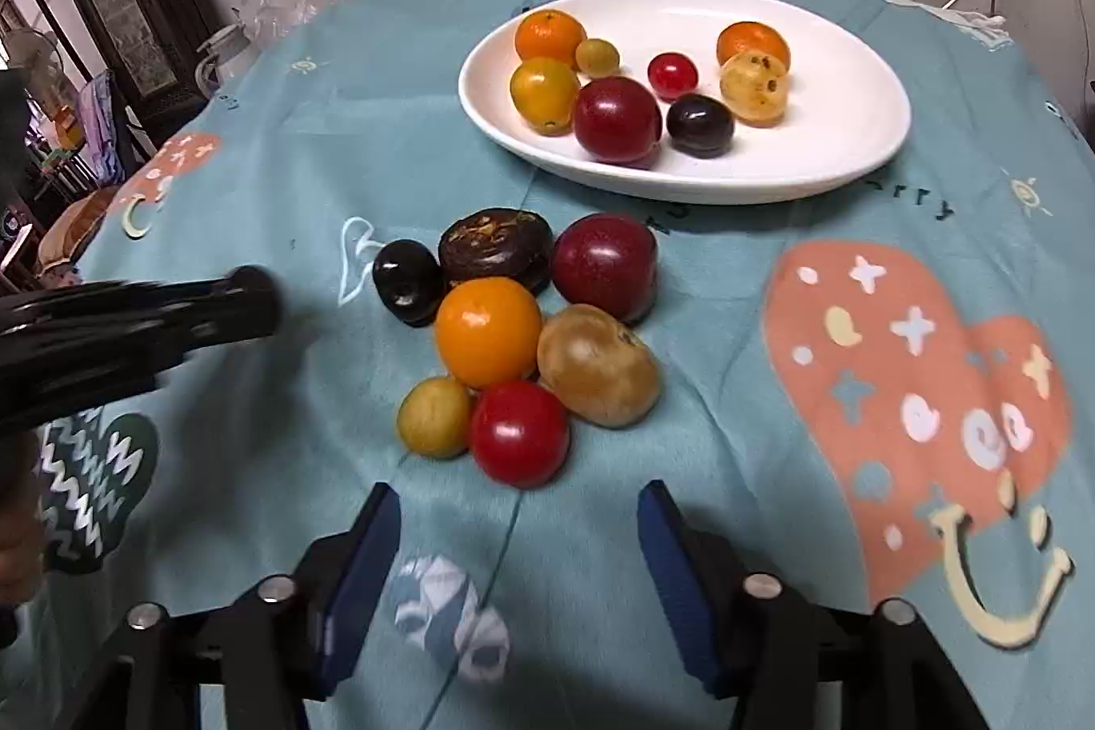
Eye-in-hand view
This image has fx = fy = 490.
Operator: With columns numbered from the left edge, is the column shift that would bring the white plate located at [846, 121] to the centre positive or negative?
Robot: negative
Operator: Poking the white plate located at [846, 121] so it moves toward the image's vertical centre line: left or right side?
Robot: right
